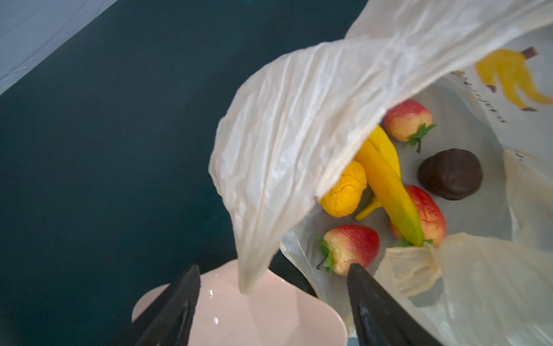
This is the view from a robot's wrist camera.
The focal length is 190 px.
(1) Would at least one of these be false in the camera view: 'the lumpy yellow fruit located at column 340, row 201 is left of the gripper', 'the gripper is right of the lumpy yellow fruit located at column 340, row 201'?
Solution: yes
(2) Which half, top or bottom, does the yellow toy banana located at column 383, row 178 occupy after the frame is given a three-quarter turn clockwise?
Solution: top
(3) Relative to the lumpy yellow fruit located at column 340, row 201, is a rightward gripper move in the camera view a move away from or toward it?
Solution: toward
